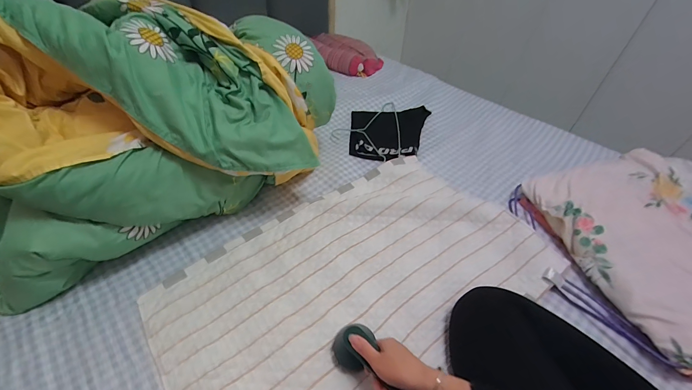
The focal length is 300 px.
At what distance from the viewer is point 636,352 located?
53.2 cm

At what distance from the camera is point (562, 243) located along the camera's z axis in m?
0.671

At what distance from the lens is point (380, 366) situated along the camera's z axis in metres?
0.421

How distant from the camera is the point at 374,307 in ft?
1.923

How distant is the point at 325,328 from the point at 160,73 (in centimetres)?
53.1

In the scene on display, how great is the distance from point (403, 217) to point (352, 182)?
17.0 centimetres

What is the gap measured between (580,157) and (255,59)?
89.4 cm

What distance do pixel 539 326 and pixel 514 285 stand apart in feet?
0.475

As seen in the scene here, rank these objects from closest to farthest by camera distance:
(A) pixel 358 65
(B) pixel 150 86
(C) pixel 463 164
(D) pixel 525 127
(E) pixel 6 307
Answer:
(B) pixel 150 86 → (E) pixel 6 307 → (C) pixel 463 164 → (D) pixel 525 127 → (A) pixel 358 65

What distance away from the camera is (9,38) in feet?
1.525

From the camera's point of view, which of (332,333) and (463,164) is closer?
(332,333)

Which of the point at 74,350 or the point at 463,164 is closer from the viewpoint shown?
the point at 74,350

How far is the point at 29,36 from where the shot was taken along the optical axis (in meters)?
0.456

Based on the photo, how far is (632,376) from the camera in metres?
0.457

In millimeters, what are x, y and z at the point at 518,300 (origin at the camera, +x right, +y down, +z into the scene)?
(297, 182, 515)

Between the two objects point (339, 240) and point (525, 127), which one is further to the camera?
point (525, 127)

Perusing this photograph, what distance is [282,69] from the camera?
660 millimetres

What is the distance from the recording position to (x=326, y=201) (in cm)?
75.7

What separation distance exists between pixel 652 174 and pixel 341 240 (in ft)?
2.536

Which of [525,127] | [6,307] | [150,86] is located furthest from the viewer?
[525,127]

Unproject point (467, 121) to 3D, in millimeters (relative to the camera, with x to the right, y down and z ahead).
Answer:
(407, -246, 1001)

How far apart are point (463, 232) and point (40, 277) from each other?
0.827 meters

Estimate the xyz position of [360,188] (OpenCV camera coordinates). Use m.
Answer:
(0.038, -0.017, 0.791)
